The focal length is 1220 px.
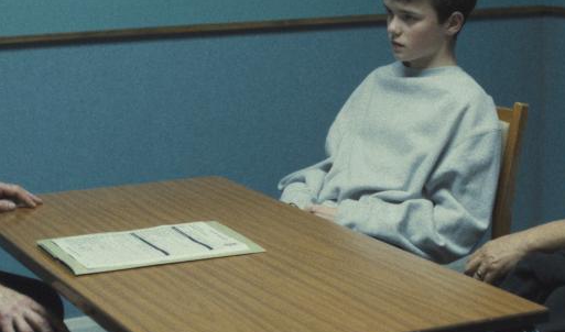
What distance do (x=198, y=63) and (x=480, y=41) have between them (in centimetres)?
106

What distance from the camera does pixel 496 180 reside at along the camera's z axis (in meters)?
2.66

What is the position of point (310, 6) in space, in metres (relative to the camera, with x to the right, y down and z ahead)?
(0.09, -0.50, 3.84)

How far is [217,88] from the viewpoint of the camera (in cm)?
376

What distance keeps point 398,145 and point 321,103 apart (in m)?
1.23

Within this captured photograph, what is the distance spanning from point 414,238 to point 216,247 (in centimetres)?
54

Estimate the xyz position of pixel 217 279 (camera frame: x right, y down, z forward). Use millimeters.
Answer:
(-107, 187, 2008)

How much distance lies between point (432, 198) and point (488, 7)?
5.48ft

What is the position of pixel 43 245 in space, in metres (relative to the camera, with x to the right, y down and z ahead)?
(-0.43, 0.14, 2.21)

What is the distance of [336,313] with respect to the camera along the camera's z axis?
1829mm

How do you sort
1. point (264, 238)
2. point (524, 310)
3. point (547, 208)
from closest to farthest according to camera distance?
1. point (524, 310)
2. point (264, 238)
3. point (547, 208)

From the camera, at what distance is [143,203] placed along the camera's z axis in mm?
2580

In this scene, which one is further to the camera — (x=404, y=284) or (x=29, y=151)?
(x=29, y=151)

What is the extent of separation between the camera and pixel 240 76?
379cm

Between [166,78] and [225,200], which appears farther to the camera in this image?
[166,78]

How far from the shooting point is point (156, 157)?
3725 millimetres

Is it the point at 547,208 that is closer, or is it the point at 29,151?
the point at 29,151

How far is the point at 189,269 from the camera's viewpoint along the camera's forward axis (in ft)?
6.77

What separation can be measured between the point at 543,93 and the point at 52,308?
235 centimetres

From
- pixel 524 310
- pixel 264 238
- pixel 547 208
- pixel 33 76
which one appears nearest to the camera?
pixel 524 310

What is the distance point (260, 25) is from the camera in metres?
3.77

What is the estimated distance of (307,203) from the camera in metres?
2.80

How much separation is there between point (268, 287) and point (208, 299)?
0.37 ft
